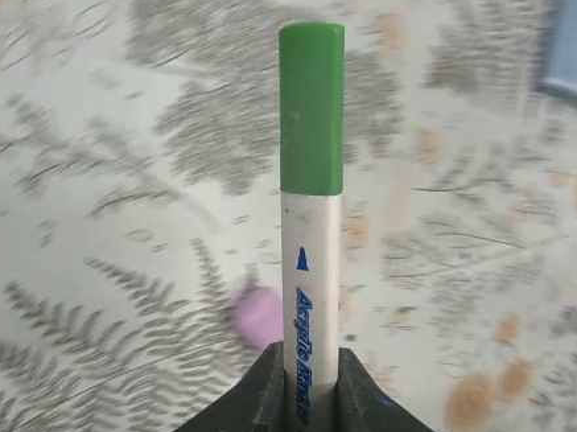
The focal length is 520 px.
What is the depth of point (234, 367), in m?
0.241
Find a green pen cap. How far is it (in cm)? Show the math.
Location: (309, 45)
Opposite edges: (311, 23), (311, 194)
Apparent span = 194 - 23 = 171 px
Actual span ~ 3.2 cm
Distance from the camera = focal length * actual span / apparent span = 520 * 3.2 / 171 = 9.7 cm
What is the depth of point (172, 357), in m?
0.225
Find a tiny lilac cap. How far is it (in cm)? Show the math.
Location: (256, 313)
Opposite edges: (257, 287), (257, 349)
Apparent span = 349 - 287 = 62 px
Actual span ~ 2.7 cm
Distance from the camera = focal length * actual span / apparent span = 520 * 2.7 / 62 = 22.6 cm
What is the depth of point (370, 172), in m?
0.256
